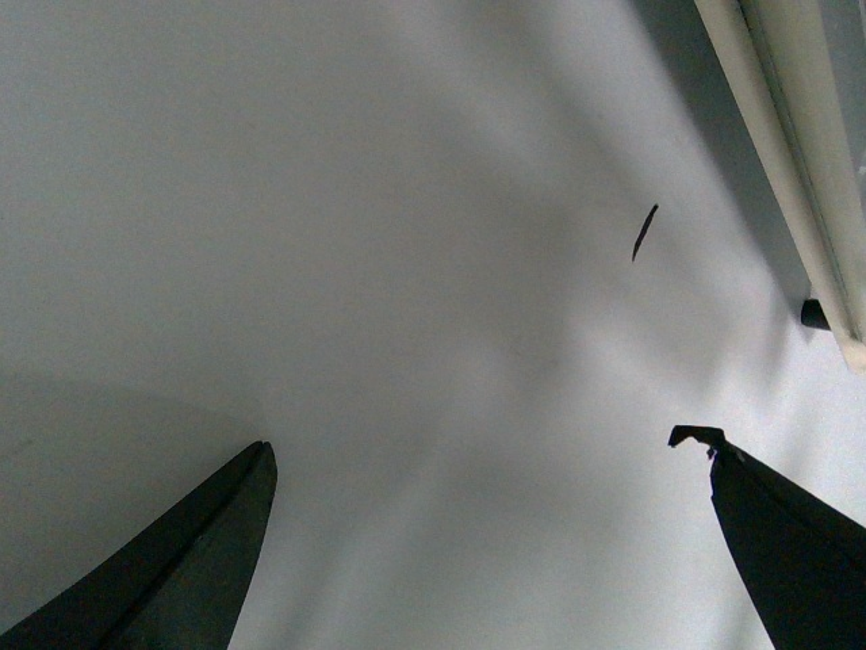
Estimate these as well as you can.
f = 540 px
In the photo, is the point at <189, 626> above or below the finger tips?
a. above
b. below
b
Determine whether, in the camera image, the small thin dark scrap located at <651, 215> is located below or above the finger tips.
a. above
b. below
a
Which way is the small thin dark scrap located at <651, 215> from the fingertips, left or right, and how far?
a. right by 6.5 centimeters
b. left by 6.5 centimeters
a
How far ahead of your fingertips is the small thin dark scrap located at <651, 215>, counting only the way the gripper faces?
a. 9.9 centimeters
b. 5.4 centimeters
a
